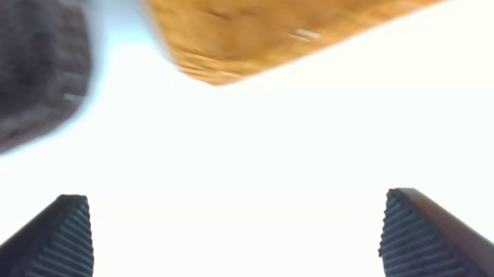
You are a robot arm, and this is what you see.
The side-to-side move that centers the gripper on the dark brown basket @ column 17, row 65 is 12.4 centimetres left.
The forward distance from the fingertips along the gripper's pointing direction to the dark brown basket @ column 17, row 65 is 18.6 centimetres.
